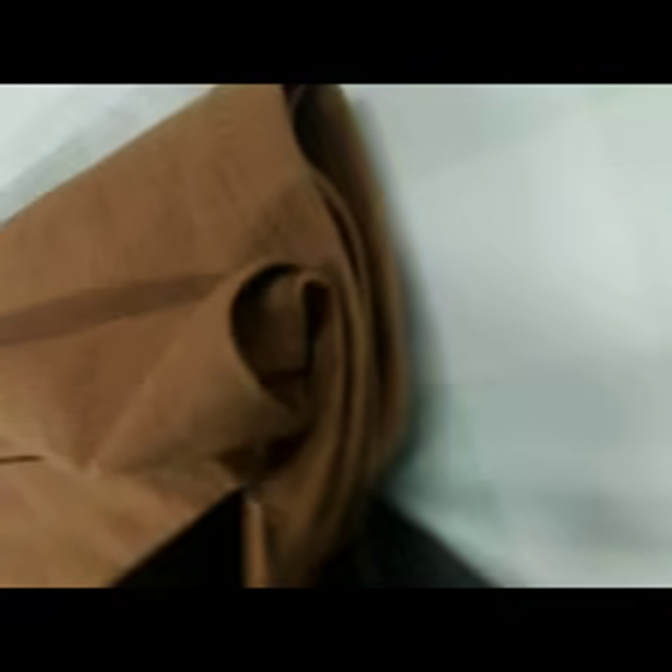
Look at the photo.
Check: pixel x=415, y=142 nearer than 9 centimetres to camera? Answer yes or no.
No
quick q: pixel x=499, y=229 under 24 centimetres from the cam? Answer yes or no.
Yes
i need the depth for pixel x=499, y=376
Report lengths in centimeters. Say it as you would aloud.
Fifteen centimetres
